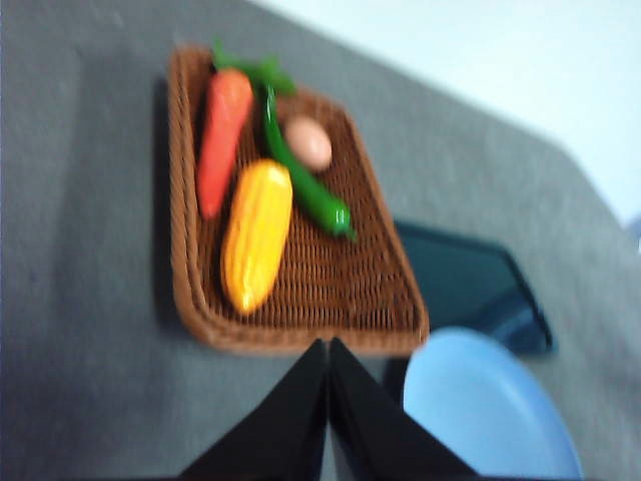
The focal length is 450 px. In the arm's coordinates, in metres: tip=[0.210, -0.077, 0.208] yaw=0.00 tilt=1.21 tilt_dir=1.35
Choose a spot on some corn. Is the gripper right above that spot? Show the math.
Corn: pixel (256, 236)
Where the gripper would land: below the image
Offset right in the image: about 0.013 m
Offset up in the image: about 0.168 m
Image right, in the arm's axes = (cos(yaw), sin(yaw)) = (cos(0.00), sin(0.00)) = (1.000, 0.000)
Image up, in the arm's axes = (-sin(yaw), cos(yaw)) = (0.000, 1.000)
Move = offset right * image right + offset up * image up = 0.013 * (1.000, 0.000) + 0.168 * (0.000, 1.000) = (0.013, 0.168) m
Target = tip + move = (0.210, -0.077) + (0.013, 0.168) = (0.223, 0.091) m
Length of the move = sqrt(0.013^2 + 0.168^2) = 0.169 m
Lined up (within 0.02 m)? 0.169 >= 0.02, so no
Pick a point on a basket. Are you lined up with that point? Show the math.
Basket: pixel (371, 291)
Where the gripper would land: below the image
Offset right in the image: about 0.128 m
Offset up in the image: about 0.181 m
Image right, in the arm's axes = (cos(yaw), sin(yaw)) = (cos(0.00), sin(0.00)) = (1.000, 0.000)
Image up, in the arm's axes = (-sin(yaw), cos(yaw)) = (0.000, 1.000)
Move = offset right * image right + offset up * image up = 0.128 * (1.000, 0.000) + 0.181 * (0.000, 1.000) = (0.128, 0.181) m
Target = tip + move = (0.210, -0.077) + (0.128, 0.181) = (0.338, 0.104) m
Length of the move = sqrt(0.128^2 + 0.181^2) = 0.222 m
Lined up (within 0.02 m)? 0.222 >= 0.02, so no
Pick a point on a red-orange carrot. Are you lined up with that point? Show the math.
Red-orange carrot: pixel (221, 139)
Where the gripper would land: below the image
Offset right in the image: about -0.029 m
Offset up in the image: about 0.259 m
Image right, in the arm's axes = (cos(yaw), sin(yaw)) = (cos(0.00), sin(0.00)) = (1.000, 0.000)
Image up, in the arm's axes = (-sin(yaw), cos(yaw)) = (0.000, 1.000)
Move = offset right * image right + offset up * image up = -0.029 * (1.000, 0.000) + 0.259 * (0.000, 1.000) = (-0.029, 0.259) m
Target = tip + move = (0.210, -0.077) + (-0.029, 0.259) = (0.181, 0.182) m
Length of the move = sqrt((-0.029)^2 + 0.259^2) = 0.261 m
Lined up (within 0.02 m)? 0.261 >= 0.02, so no
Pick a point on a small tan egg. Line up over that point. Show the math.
Small tan egg: pixel (307, 143)
Where the gripper would land: below the image
Offset right in the image: about 0.051 m
Offset up in the image: about 0.322 m
Image right, in the arm's axes = (cos(yaw), sin(yaw)) = (cos(0.00), sin(0.00)) = (1.000, 0.000)
Image up, in the arm's axes = (-sin(yaw), cos(yaw)) = (0.000, 1.000)
Move = offset right * image right + offset up * image up = 0.051 * (1.000, 0.000) + 0.322 * (0.000, 1.000) = (0.051, 0.322) m
Target = tip + move = (0.210, -0.077) + (0.051, 0.322) = (0.261, 0.245) m
Length of the move = sqrt(0.051^2 + 0.322^2) = 0.326 m
Lined up before moving (within 0.02 m)? 0.326 >= 0.02, so no
